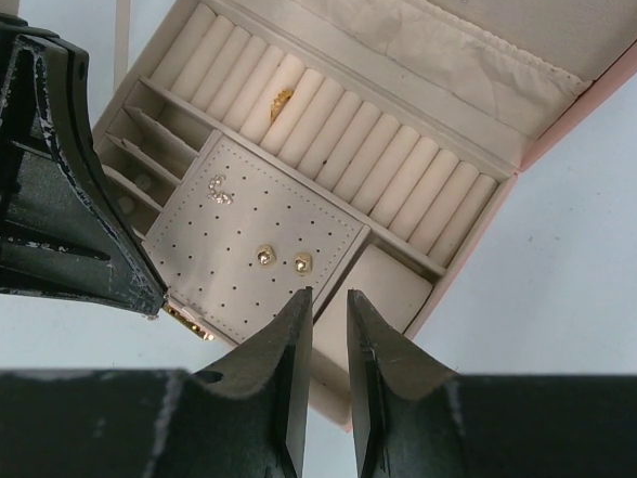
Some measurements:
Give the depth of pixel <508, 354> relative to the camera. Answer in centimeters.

29.0 centimeters or so.

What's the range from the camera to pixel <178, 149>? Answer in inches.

The camera is 10.5 inches from pixel <178, 149>.

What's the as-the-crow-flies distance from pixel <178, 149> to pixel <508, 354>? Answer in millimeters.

Just about 261 millimeters.

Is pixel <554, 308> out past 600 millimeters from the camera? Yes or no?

no

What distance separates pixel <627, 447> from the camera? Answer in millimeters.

Its depth is about 30 millimeters.

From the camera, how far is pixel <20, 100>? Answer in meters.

About 0.159 meters from the camera.

